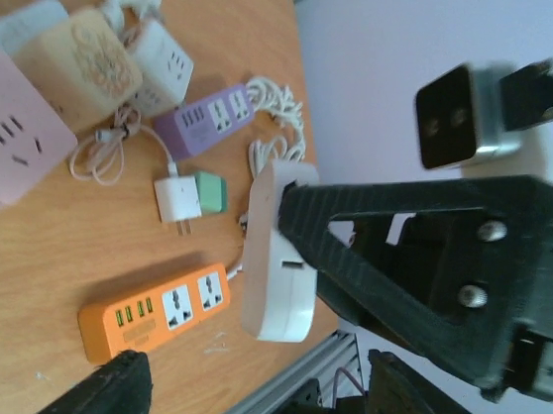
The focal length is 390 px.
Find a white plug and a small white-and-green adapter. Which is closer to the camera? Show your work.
White plug: at (276, 254), depth ≈ 12.5 cm
Small white-and-green adapter: at (187, 195), depth ≈ 38.9 cm
Comparison: 12.5 < 38.9
Closer: white plug
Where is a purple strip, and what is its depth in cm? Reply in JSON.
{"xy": [203, 119], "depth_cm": 42.0}
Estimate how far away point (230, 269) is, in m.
0.477
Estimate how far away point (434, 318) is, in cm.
11.6
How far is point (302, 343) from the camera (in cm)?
61.5
